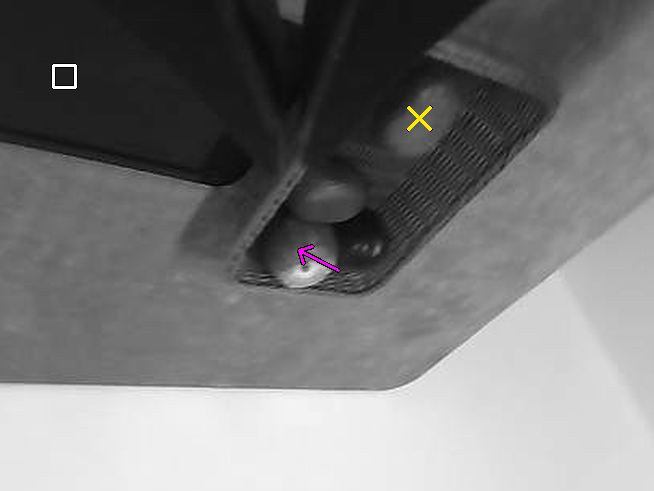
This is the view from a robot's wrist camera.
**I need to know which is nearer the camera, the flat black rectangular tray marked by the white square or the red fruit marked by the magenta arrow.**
Weighing the flat black rectangular tray marked by the white square against the red fruit marked by the magenta arrow for camera distance, the nearer is the flat black rectangular tray.

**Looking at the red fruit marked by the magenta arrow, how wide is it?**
The true width of the red fruit marked by the magenta arrow is 6.9 centimetres.

